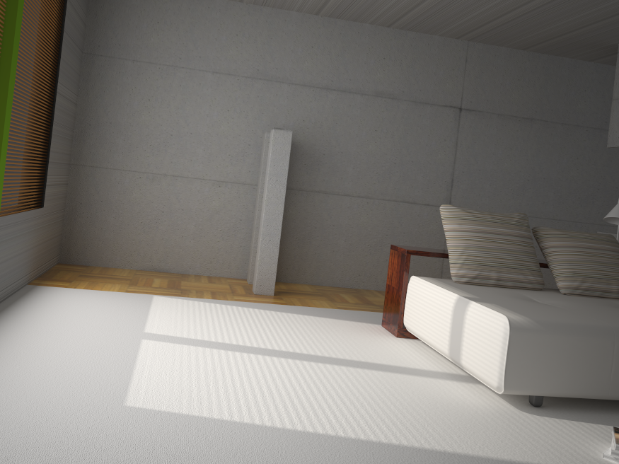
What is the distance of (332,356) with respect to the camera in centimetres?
431

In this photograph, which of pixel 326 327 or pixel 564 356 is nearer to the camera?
pixel 564 356

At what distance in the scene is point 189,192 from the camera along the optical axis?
7047 millimetres

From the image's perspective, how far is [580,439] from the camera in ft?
10.7

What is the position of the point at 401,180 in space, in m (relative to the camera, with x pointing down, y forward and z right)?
(-0.63, 7.53, 1.11)

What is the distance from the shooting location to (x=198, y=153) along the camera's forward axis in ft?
23.1

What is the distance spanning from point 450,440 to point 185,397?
1.30m

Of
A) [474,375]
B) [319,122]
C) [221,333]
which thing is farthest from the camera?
[319,122]

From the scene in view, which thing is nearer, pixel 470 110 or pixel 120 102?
pixel 120 102

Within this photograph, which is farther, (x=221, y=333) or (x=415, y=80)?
(x=415, y=80)

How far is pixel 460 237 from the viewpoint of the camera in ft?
16.3

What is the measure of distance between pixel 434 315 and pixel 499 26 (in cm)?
386

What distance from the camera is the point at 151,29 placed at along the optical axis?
6.81 m

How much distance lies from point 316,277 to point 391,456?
4.68 m

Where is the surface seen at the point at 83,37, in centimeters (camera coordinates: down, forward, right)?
(-211, 663, -244)

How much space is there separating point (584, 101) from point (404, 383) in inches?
221

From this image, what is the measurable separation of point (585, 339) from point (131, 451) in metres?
2.56

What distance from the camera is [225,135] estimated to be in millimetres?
7069

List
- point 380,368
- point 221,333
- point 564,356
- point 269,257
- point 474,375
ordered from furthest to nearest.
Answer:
1. point 269,257
2. point 221,333
3. point 380,368
4. point 474,375
5. point 564,356

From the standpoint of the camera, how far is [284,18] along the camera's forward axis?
7.08m

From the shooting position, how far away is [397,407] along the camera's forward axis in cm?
343

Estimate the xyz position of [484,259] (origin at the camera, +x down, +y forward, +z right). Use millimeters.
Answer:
(209, 4891, 1363)

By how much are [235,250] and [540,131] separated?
13.4 feet
